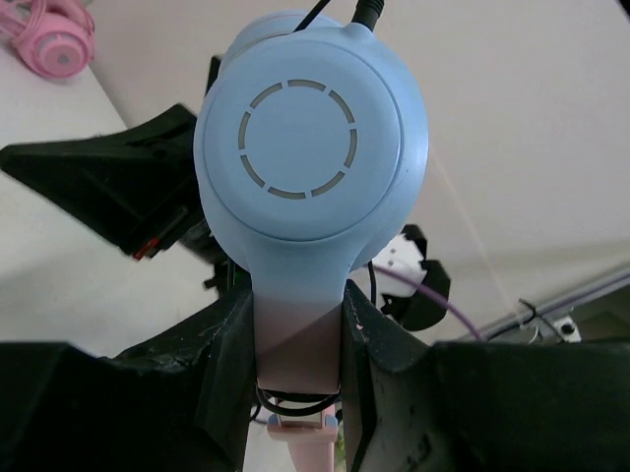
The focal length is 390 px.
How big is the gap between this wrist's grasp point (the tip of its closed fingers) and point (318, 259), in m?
0.037

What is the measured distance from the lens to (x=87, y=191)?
22.4 centimetres

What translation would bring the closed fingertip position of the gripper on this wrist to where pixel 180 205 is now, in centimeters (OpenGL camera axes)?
(-8.6, 4.0, -11.6)

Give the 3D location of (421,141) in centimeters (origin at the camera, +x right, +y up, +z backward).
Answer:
(3.1, 2.9, -11.3)

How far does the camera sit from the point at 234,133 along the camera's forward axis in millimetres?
108

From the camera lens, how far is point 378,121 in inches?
4.14

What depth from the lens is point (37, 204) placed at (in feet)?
1.685

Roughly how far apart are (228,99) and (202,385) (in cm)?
7.5

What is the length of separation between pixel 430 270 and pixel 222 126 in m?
0.384

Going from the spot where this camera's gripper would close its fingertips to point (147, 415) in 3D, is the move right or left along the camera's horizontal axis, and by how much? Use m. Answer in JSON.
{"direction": "left", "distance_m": 0.017}

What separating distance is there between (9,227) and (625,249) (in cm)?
104.6

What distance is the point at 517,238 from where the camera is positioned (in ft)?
2.627

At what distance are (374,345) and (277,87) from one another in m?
0.073

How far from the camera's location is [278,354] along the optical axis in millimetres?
124

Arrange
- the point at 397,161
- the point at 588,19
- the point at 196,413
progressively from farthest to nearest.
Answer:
the point at 588,19, the point at 397,161, the point at 196,413

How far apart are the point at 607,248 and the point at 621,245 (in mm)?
26

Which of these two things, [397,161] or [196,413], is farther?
[397,161]

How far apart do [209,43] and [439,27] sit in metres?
0.462

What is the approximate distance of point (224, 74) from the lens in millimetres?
108

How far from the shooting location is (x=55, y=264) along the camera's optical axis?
1.617 ft

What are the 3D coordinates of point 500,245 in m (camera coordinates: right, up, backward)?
(0.390, -0.012, -0.809)

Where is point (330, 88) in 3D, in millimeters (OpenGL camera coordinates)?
(4, 42, -106)

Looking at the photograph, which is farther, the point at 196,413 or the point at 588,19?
the point at 588,19

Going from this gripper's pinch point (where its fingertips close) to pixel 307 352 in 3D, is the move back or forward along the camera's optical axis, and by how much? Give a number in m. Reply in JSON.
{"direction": "back", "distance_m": 0.026}

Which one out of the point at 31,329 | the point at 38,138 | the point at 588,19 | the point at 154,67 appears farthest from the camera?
the point at 154,67

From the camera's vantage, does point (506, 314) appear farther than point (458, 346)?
Yes

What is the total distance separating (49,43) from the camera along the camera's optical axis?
604mm
